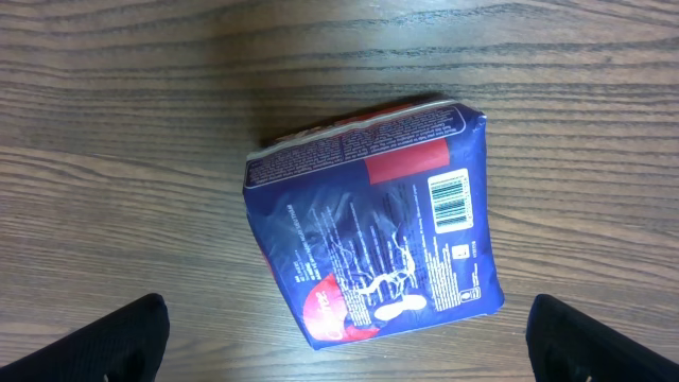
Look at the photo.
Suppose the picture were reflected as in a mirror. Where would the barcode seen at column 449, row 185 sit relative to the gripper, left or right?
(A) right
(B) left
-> B
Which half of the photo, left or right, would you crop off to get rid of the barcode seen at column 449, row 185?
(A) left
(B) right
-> B
